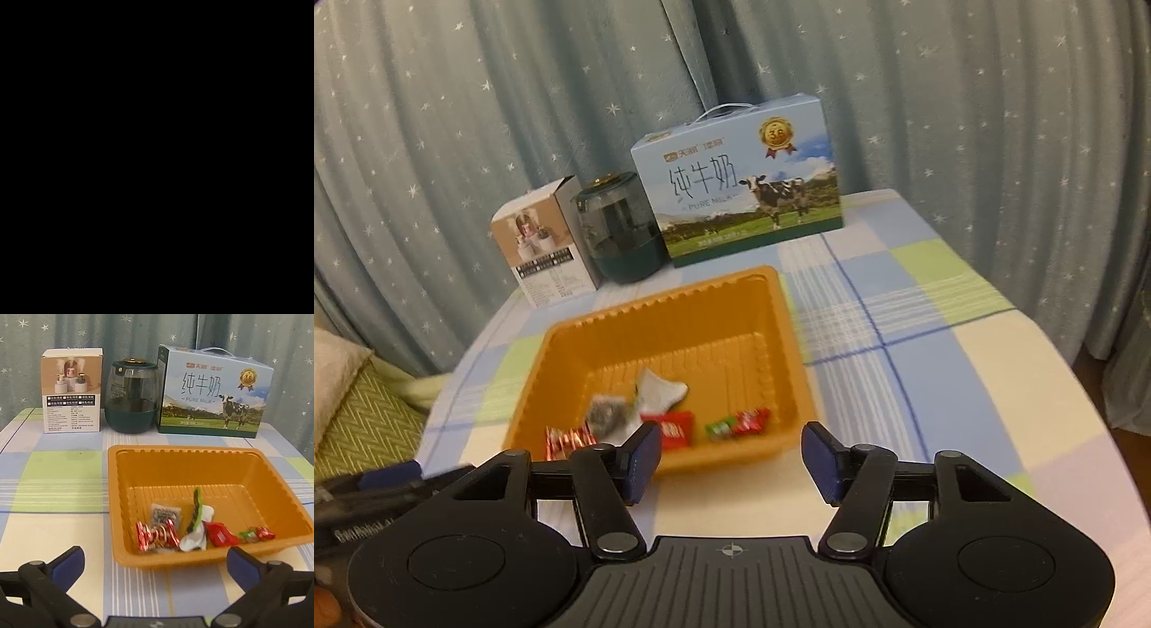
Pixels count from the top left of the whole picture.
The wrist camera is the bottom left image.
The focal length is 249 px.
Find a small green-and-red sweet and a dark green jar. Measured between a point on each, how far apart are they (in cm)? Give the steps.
Small green-and-red sweet: pixel (255, 534), depth ≈ 34.6 cm
Dark green jar: pixel (132, 398), depth ≈ 51.8 cm
Gap across the image ≈ 33.2 cm
Depth gap = 51.8 − 34.6 = 17.2 cm
Total distance = √(gap across the image² + depth gap²) = √(33.2² + 17.2²) = 37.4 cm
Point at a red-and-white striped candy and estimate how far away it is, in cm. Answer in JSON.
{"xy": [155, 535], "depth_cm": 29.0}
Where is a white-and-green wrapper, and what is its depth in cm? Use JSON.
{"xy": [198, 518], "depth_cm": 33.4}
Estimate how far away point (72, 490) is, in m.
0.394
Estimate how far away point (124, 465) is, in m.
0.390
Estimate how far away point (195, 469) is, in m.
0.418
